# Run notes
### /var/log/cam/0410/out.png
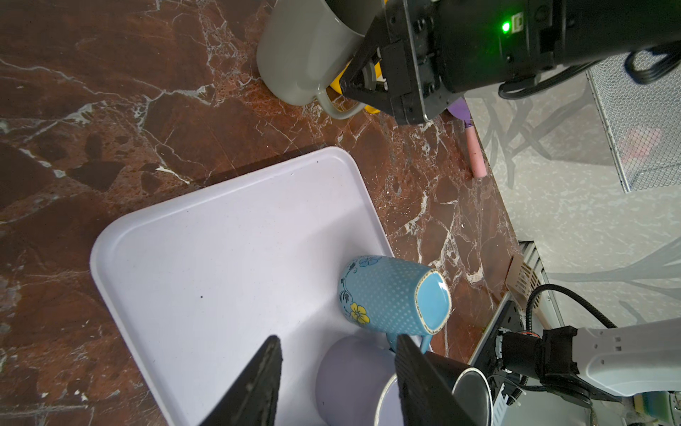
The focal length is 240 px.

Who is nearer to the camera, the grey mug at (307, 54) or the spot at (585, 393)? grey mug at (307, 54)
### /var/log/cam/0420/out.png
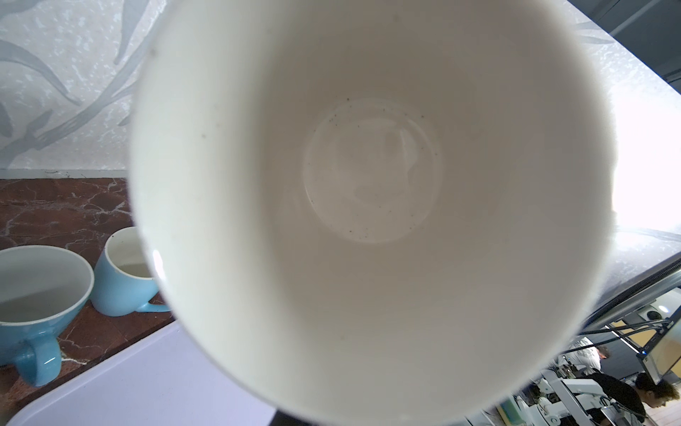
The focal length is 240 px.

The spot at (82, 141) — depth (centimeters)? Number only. 43.8
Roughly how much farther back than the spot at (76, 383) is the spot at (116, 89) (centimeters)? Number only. 14.8
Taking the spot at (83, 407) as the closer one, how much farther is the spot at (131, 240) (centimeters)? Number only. 7.3
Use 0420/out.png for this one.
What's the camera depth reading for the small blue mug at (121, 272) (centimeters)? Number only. 28.7
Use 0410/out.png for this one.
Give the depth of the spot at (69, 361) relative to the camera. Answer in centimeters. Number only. 16.5
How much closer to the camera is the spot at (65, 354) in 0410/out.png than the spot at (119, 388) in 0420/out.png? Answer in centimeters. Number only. 13.1
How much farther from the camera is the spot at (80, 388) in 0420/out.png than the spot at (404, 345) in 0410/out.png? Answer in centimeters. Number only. 19.0
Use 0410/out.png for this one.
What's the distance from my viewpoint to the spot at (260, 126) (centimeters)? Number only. 26.9
